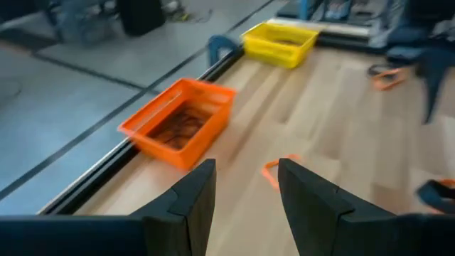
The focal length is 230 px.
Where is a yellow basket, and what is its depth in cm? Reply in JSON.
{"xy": [283, 54], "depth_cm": 51.2}
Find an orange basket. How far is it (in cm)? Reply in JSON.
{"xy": [173, 129], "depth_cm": 38.5}
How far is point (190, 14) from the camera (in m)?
3.791
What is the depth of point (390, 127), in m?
0.366
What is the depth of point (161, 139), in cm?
36.9
